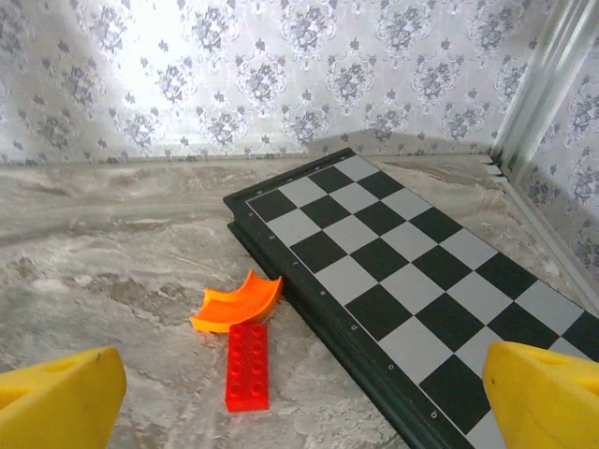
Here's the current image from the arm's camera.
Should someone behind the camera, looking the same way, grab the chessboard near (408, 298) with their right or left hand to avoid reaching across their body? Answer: Right
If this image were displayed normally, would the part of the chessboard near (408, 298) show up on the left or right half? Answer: Right
